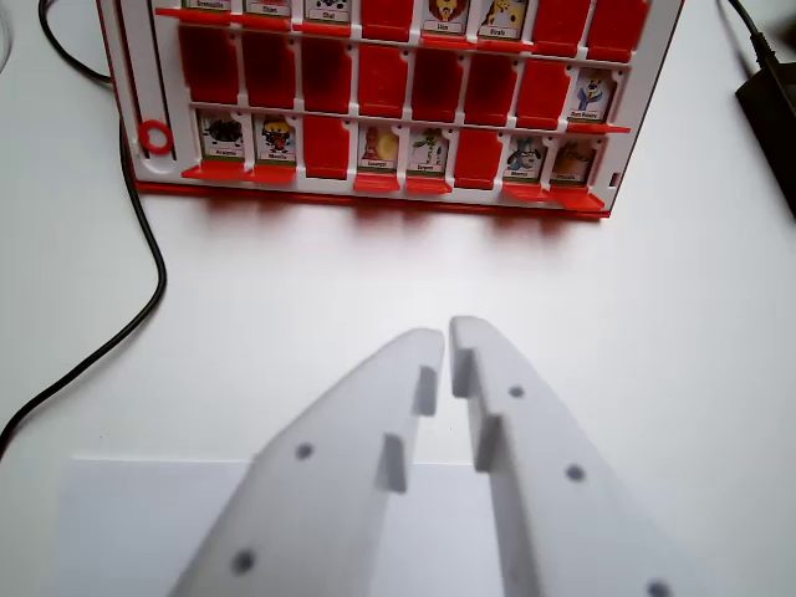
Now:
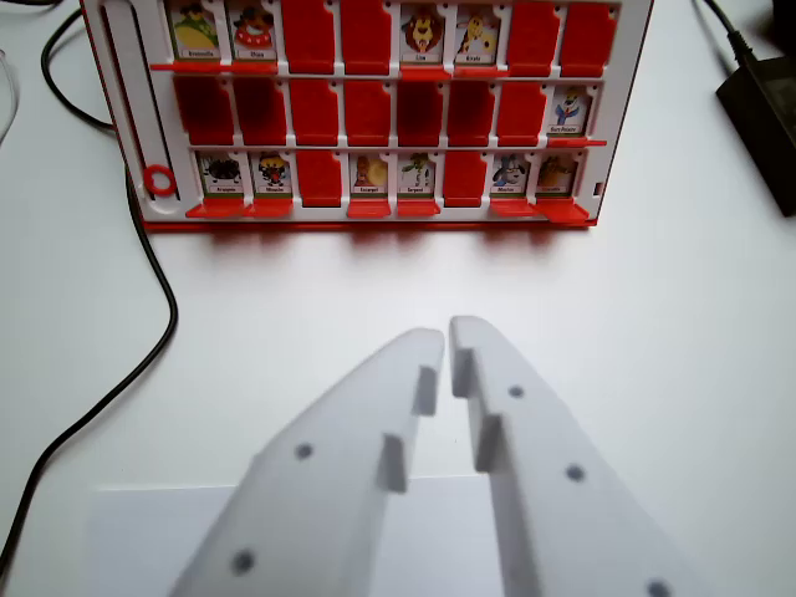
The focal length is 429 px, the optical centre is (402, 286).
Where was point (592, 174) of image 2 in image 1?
[610, 164]
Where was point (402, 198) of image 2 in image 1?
[411, 175]
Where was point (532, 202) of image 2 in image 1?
[547, 188]
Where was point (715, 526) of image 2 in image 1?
[707, 531]
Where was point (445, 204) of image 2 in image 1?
[456, 184]
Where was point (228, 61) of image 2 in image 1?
[238, 14]
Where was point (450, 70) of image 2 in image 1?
[473, 42]
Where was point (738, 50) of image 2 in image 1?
[760, 52]
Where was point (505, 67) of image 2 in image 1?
[530, 44]
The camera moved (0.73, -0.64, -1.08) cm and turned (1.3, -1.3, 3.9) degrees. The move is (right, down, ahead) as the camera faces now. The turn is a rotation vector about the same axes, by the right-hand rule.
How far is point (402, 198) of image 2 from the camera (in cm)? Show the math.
Match in image 1: (411, 175)
Lens distortion: small
Without the rotation = (411, 175) rotated by (-1.3, 1.3, -3.9) degrees = (413, 185)
Disparity in y = 185 - 198 = -13 px
Pixels from centre = 185 - 286 = -101 px
Depth = (focal length × move down - pixels from centre × move ahead) / disparity = (429 × (-0.64) - (-101) × (-1.08)) / (-13) = (-274.56 - 109.08) / (-13) = -383.64 / (-13) = 29.5 cm
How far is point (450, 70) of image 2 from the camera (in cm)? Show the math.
Match in image 1: (473, 42)
Lens distortion: small
Without the rotation = (473, 42) rotated by (-1.3, 1.3, -3.9) degrees = (466, 49)
Disparity in y = 49 - 70 = -21 px
Pixels from centre = 49 - 286 = -237 px
Depth = (focal length × move down - pixels from centre × move ahead) / disparity = (429 × (-0.64) - (-237) × (-1.08)) / (-21) = (-274.56 - 255.96) / (-21) = -530.52 / (-21) = 25.3 cm
